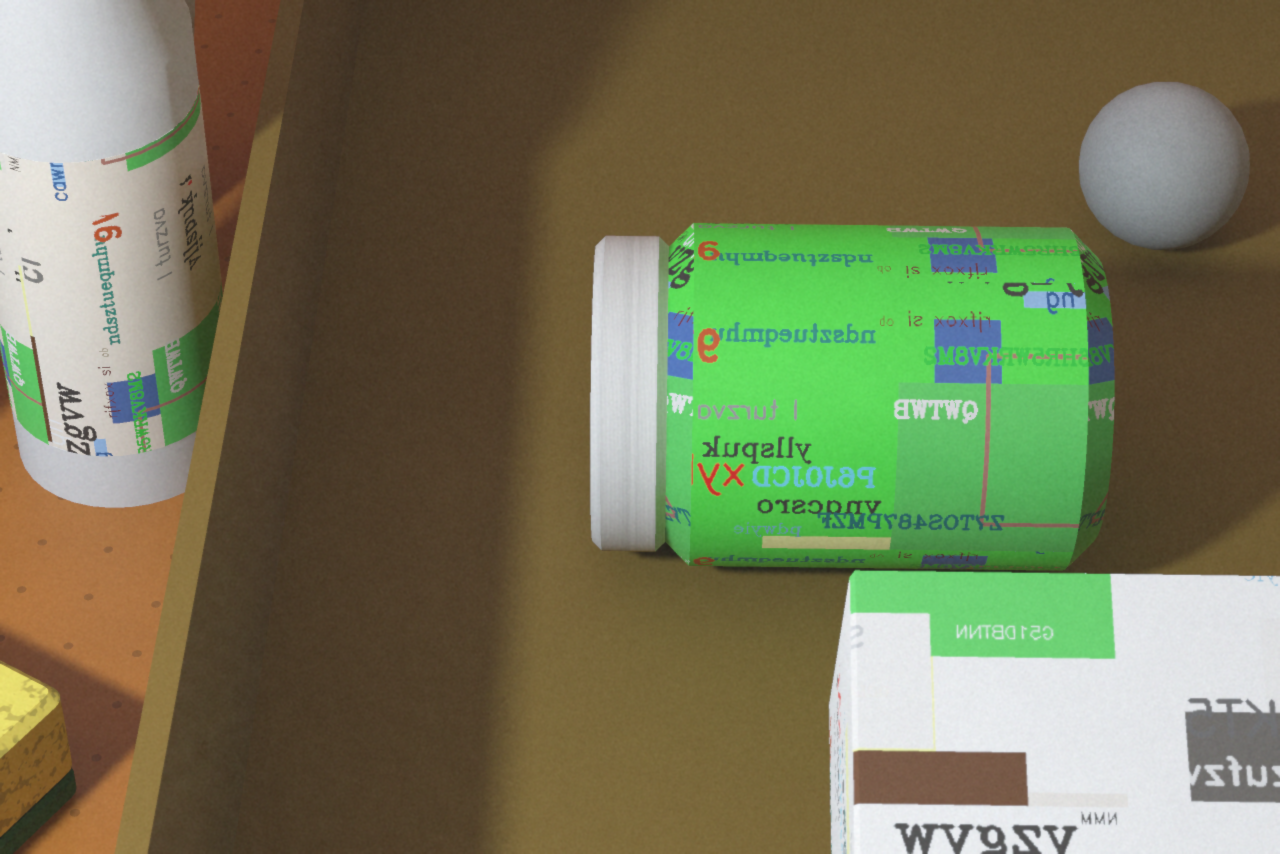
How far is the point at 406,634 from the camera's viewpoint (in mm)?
603

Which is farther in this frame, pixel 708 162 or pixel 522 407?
pixel 708 162

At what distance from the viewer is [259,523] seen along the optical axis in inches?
23.21

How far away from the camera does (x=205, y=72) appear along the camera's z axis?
0.76 meters

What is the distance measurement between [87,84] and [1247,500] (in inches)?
10.29

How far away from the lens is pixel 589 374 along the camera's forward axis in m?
0.67

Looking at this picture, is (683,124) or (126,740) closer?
(126,740)

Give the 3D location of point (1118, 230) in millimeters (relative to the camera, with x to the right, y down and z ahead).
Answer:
(113, -46, 689)

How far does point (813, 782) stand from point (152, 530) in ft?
0.52

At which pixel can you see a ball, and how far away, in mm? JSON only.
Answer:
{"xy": [1164, 165], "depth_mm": 674}

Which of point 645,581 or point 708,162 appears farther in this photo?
point 708,162

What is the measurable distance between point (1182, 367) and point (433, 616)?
18.5 centimetres

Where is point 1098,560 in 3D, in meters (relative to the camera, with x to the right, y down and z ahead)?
(0.097, 0.028, 0.621)

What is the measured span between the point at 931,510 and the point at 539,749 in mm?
91

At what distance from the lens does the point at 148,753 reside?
1.578 feet

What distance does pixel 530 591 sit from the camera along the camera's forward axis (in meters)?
0.61

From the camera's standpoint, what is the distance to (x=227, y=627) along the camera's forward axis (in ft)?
1.80

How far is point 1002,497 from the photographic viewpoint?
576 millimetres
